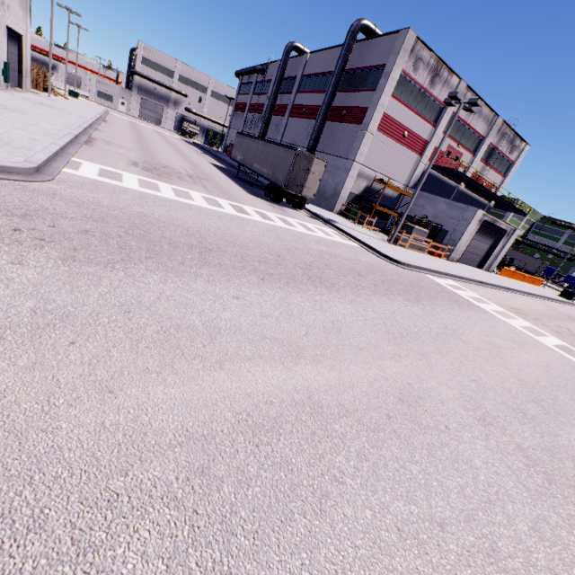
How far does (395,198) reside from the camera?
1204 inches

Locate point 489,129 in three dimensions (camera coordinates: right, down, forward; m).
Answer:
(22.18, -17.34, 31.61)

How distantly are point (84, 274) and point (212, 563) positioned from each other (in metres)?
4.58

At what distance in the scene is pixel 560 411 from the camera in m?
6.75

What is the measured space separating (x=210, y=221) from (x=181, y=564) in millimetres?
9873

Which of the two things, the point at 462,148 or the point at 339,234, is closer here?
the point at 339,234

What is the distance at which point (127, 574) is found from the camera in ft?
6.44

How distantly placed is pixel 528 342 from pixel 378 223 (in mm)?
21989

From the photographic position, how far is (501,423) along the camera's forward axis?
5.36 meters

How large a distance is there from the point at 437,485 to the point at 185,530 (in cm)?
300

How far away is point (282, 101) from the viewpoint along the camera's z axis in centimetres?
3897

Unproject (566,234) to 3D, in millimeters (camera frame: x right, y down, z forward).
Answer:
(73380, -14062, 75625)

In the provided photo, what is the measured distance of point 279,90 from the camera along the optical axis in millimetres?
37688

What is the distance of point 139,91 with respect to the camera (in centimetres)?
6750

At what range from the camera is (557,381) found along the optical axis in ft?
28.0

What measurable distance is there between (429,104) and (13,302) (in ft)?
109

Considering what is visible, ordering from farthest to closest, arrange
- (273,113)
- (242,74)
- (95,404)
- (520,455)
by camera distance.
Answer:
1. (242,74)
2. (273,113)
3. (520,455)
4. (95,404)

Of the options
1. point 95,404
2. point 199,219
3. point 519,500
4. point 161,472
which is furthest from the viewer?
point 199,219

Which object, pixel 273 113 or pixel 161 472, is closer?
pixel 161 472

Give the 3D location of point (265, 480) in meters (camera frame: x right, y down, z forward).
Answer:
(-0.22, 1.92, 2.87)

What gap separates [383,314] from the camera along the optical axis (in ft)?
27.2

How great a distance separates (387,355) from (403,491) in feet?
10.2
